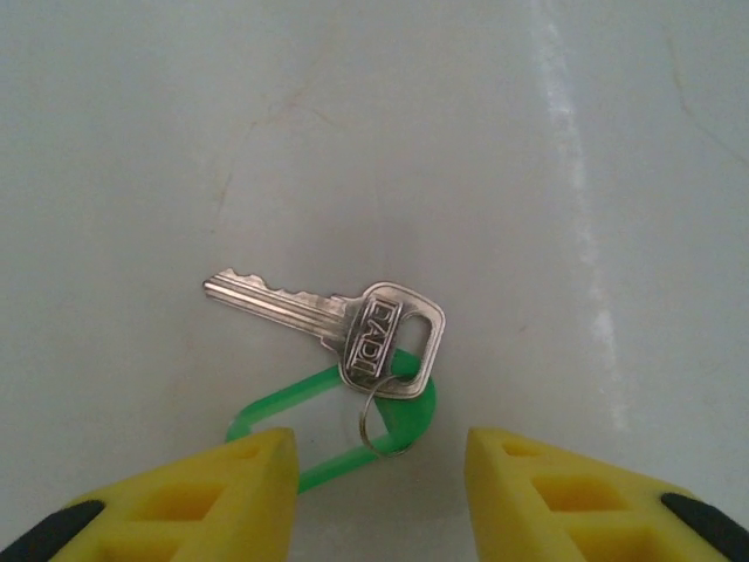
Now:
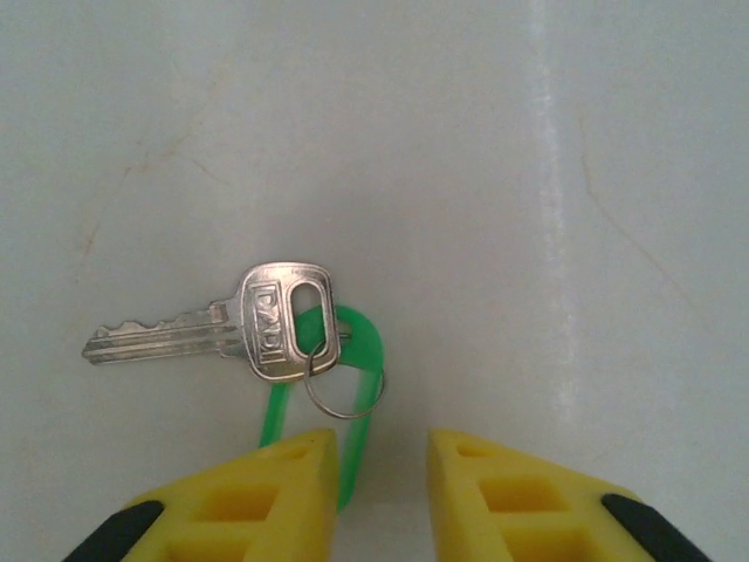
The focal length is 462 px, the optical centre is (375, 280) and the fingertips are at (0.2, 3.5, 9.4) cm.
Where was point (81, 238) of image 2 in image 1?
[215, 189]
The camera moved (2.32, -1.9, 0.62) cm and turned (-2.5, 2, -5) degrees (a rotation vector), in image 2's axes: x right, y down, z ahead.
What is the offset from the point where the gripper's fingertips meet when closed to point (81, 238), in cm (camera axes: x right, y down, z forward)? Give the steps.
In image 1: (215, 189)
Lens distortion: small
With the camera's turn undone = (215, 189) rotated by (2.5, -2, 5) degrees = (205, 152)
Shift in x = 205 - 81 = 124 px
Pixels from centre = 205 - 375 = -170 px
Depth = (focal length * move right - pixels from centre * move ahead) / shift = (462 * 2.32 - (-170) * 0.62) / 124 = (1071.84 - (-105.4)) / 124 = 1177.24 / 124 = 9.5 cm
Right of the camera = (x - centre x) * depth / focal length = (81 - 375) * 9.5 / 462 = -6.0 cm
Down from the camera = (y - centre y) * depth / focal length = (238 - 280) * 9.5 / 462 = -0.9 cm
Offset = (right, down, depth) - fingertips = (-6.0, -0.9, 9.5) - (0.2, 3.5, 9.4) = (-6.2, -4.4, 0.1) cm
Between the fingers? no
